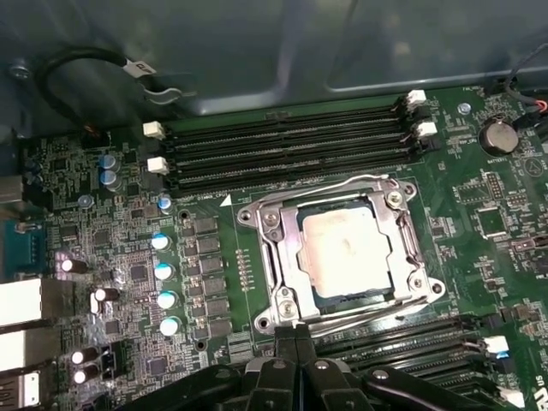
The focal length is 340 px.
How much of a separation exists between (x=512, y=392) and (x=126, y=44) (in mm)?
229

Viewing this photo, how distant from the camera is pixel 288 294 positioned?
171 millimetres

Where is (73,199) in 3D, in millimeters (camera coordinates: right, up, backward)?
(-105, 5, -178)

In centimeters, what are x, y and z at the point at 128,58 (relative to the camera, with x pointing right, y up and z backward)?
(-6.4, 6.6, -14.9)

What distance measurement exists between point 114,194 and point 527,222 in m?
0.23

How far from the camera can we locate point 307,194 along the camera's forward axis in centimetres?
18.7

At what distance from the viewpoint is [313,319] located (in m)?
0.17

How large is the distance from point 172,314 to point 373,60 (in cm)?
16.6

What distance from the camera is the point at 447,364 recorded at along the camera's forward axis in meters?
0.17

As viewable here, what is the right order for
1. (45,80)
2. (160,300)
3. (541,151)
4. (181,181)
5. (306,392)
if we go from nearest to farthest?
(306,392), (45,80), (160,300), (181,181), (541,151)

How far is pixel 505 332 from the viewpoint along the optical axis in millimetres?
179

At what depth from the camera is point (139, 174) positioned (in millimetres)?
184

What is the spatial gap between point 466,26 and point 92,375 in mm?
240

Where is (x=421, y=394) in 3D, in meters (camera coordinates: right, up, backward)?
(0.042, -0.052, -0.094)

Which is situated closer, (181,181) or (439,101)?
(181,181)

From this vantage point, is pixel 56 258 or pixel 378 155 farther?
pixel 378 155

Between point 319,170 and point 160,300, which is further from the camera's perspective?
point 319,170

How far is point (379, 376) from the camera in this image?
10.3cm

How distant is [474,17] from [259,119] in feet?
0.38

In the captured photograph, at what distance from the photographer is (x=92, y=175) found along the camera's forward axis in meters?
0.18

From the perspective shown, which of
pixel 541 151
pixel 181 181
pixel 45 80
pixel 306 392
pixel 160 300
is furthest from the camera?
pixel 541 151

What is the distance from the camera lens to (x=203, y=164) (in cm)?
18.4
